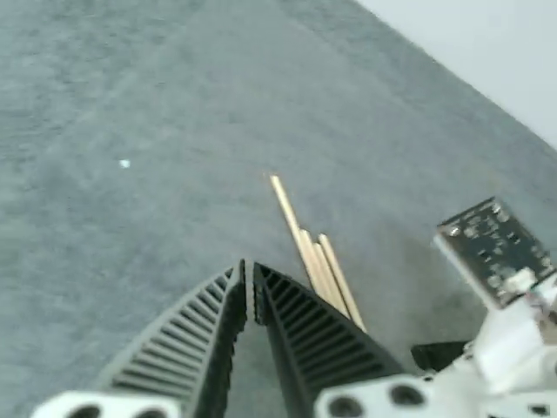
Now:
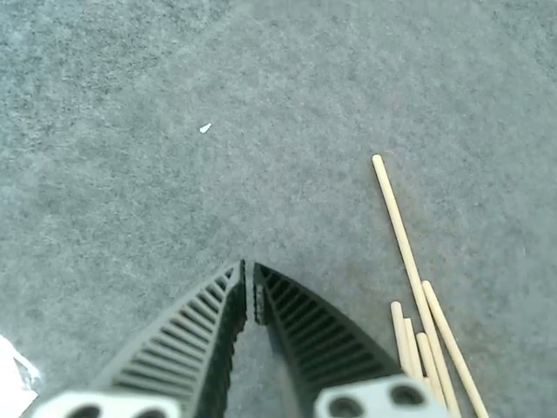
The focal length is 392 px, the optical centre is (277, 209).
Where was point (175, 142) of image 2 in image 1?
[88, 194]
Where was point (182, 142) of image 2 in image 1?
[94, 194]
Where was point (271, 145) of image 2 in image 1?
[170, 184]
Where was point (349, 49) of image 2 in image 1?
[226, 98]
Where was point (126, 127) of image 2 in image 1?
[43, 187]
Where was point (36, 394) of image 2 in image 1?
out of view
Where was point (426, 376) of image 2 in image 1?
hidden
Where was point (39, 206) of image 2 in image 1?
out of view
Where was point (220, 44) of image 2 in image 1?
[114, 108]
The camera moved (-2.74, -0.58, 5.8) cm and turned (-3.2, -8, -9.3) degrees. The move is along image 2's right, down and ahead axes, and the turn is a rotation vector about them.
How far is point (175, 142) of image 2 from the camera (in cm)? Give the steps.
In image 1: (88, 194)
Lens distortion: small
With the camera's turn undone = (88, 194) rotated by (3.2, 8, 9.3) degrees = (157, 149)
Shift in x = 157 - 175 = -18 px
Pixels from centre = 157 - 277 = -120 px
Depth = (focal length * move right - pixels from centre * move ahead) / shift = (392 * (-2.74) - (-120) * 5.8) / (-18) = (-1074.08 - (-696)) / (-18) = -378.08 / (-18) = 21.0 cm
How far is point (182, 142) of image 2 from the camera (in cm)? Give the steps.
In image 1: (94, 194)
Lens distortion: small
With the camera's turn undone = (94, 194) rotated by (3.2, 8, 9.3) degrees = (162, 150)
Shift in x = 162 - 182 = -20 px
Pixels from centre = 162 - 277 = -115 px
Depth = (focal length * move right - pixels from centre * move ahead) / shift = (392 * (-2.74) - (-115) * 5.8) / (-20) = (-1074.08 - (-667)) / (-20) = -407.08 / (-20) = 20.4 cm
